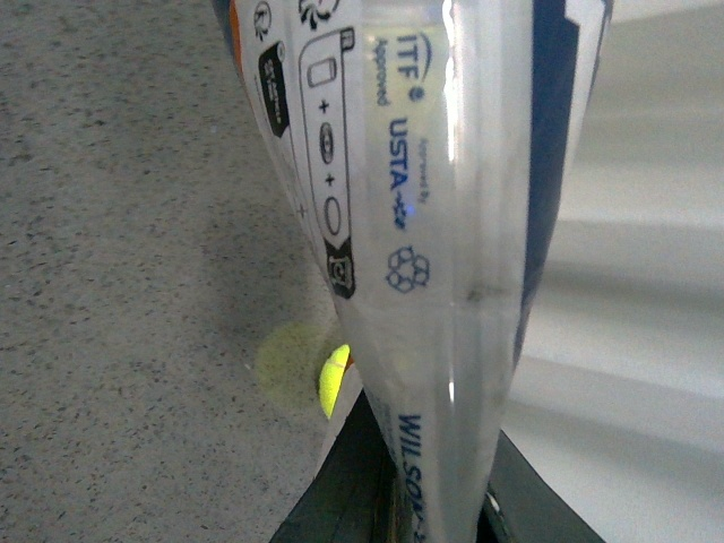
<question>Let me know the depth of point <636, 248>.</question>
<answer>Estimated at 37.7cm.</answer>
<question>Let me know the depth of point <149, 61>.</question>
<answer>Estimated at 19.6cm.</answer>
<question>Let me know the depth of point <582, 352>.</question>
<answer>Estimated at 42.5cm.</answer>
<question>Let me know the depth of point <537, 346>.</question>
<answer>Estimated at 45.0cm.</answer>
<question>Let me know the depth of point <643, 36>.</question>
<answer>Estimated at 33.9cm.</answer>
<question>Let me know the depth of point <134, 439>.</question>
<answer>Estimated at 21.1cm.</answer>
